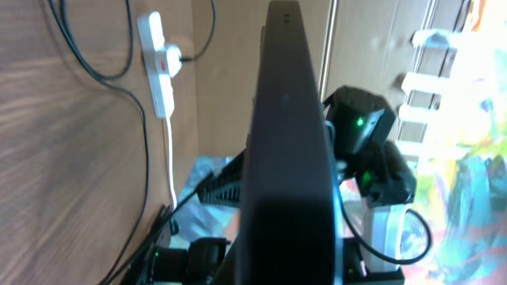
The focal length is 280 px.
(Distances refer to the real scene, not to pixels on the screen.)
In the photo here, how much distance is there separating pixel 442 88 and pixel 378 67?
0.839 feet

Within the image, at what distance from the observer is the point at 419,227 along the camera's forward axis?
1.238 m

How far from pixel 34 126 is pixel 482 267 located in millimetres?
1824

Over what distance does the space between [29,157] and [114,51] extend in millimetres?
209

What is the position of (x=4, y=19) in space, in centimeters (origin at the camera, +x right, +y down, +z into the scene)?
(-21.4, -10.5, 24.0)

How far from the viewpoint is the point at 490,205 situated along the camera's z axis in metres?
1.174

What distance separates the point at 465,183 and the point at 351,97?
1146 millimetres

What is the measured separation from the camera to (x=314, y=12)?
0.861 metres

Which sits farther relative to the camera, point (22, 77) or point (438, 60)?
point (438, 60)

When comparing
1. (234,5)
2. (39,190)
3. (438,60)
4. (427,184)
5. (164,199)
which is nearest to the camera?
(39,190)

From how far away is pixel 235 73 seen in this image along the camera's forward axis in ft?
3.078

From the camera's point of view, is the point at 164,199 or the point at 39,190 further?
the point at 164,199

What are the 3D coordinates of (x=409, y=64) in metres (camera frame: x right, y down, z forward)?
(0.536, -0.269, 0.921)

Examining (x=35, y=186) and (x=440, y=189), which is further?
(x=440, y=189)

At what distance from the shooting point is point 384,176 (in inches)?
13.11

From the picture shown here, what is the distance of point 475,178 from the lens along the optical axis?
1117 mm

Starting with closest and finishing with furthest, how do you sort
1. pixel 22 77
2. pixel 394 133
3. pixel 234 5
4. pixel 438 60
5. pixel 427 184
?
pixel 22 77
pixel 234 5
pixel 438 60
pixel 394 133
pixel 427 184

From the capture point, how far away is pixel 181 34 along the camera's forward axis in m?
0.750

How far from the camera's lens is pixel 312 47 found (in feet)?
2.965

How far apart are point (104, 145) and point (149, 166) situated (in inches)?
7.05

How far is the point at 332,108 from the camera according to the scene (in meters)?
0.321

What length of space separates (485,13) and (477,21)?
3.1 cm

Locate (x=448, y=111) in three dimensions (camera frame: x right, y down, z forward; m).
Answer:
(0.721, -0.116, 0.990)
